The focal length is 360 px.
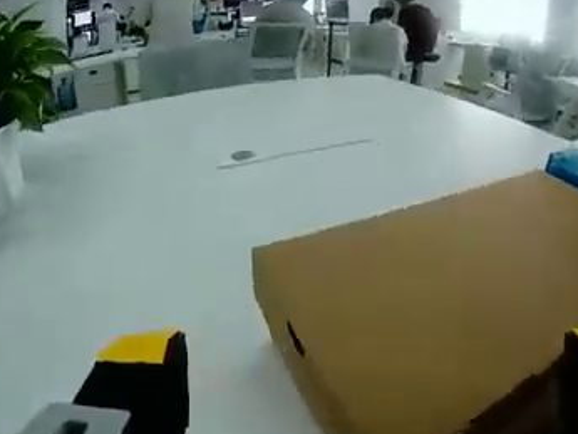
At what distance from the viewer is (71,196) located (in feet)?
1.619

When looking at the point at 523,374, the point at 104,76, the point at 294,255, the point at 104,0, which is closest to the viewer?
the point at 523,374

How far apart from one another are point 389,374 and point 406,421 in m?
0.024

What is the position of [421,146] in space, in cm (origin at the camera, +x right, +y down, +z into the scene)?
(23.6, -12.6, 59.6)

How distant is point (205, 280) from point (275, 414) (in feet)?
0.511

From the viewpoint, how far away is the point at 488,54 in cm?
349.8

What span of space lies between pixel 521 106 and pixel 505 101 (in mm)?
151

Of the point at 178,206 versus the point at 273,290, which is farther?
the point at 178,206

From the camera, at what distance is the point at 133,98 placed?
8.604ft

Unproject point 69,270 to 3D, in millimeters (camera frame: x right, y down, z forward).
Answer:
(-256, 66, 348)

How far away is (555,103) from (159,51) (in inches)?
90.70

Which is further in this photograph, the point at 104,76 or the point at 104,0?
the point at 104,0

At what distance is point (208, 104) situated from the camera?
0.891 m

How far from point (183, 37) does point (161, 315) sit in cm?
251.0

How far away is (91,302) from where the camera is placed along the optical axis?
1.010 feet

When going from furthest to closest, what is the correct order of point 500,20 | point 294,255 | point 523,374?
point 500,20
point 294,255
point 523,374

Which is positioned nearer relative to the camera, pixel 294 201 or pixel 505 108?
pixel 294 201

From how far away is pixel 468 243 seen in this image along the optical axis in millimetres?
204

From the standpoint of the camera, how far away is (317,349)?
153 mm

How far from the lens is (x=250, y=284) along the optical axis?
0.329 m

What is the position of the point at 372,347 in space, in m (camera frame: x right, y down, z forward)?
(0.035, 0.060, 0.150)

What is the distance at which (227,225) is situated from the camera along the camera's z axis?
1.362ft

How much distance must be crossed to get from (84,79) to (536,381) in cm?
318.7
